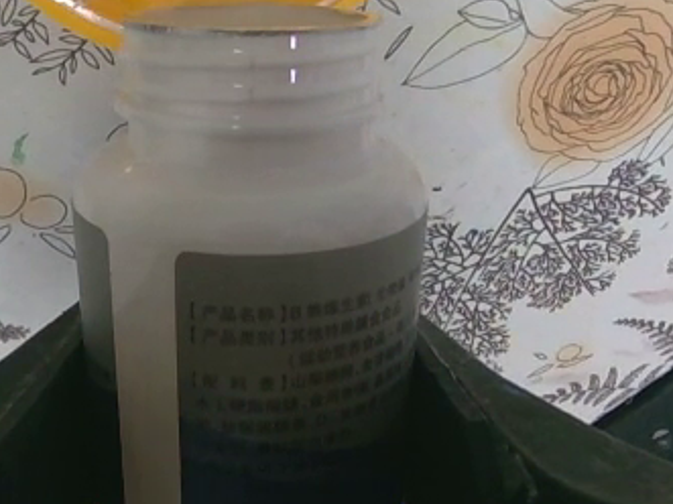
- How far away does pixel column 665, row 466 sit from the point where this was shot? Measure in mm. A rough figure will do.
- approximately 79 millimeters
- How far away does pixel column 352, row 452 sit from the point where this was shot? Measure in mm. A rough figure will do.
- approximately 108 millimeters
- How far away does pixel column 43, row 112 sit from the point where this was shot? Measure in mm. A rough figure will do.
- approximately 146 millimeters
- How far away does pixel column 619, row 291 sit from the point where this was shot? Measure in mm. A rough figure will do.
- approximately 222 millimeters
